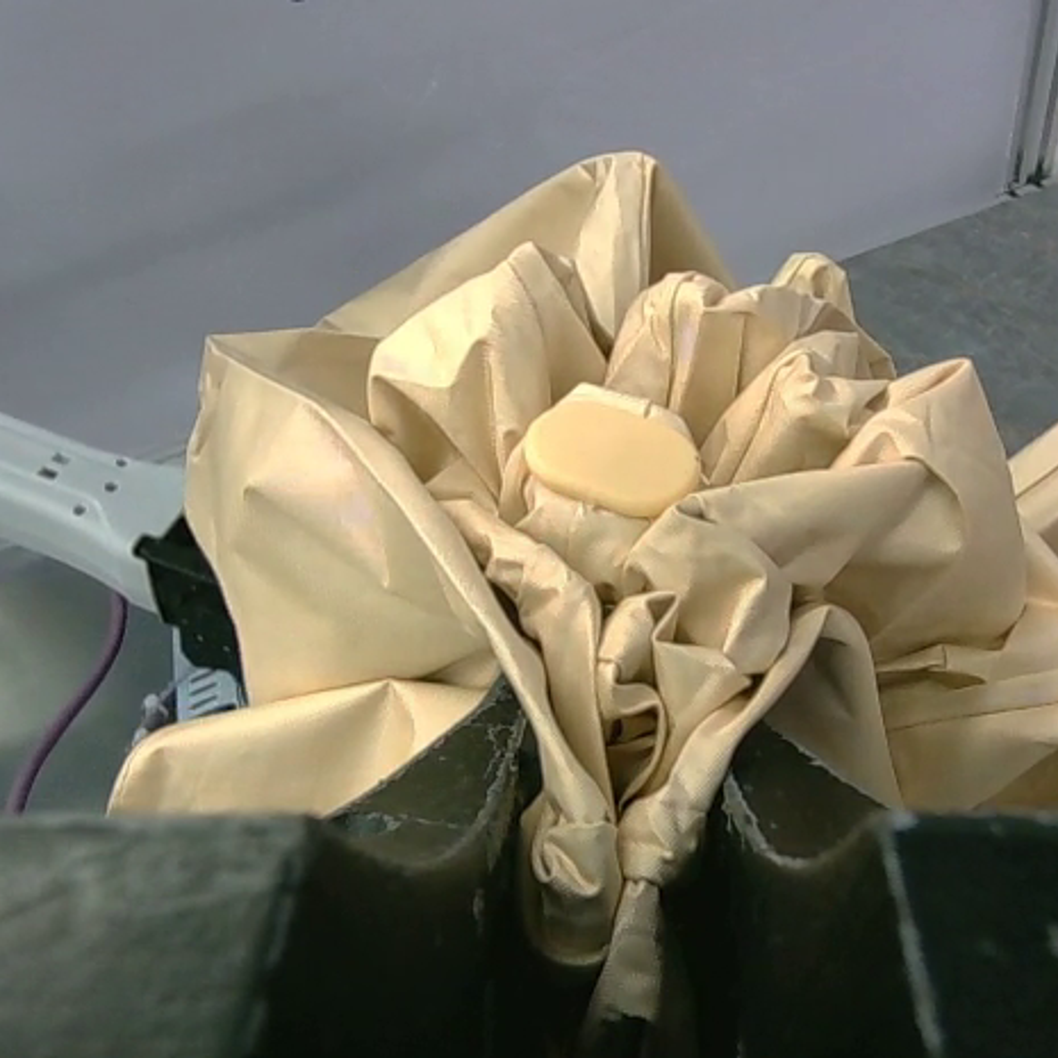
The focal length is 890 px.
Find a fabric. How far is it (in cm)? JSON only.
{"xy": [1045, 631], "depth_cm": 13.2}
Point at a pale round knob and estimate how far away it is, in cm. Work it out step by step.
Position in the image: (604, 456)
Endpoints: (528, 429), (697, 486)
Size in pixels = sqrt((697 - 528)^2 + (486 - 429)^2) = 178 px
Real size ≈ 2.2 cm
Distance from the camera = focal length * real size / size in pixels = 890 * 2.2 / 178 = 11.0 cm
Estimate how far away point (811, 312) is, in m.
0.133
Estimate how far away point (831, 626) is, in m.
0.105
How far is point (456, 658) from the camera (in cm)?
11.6
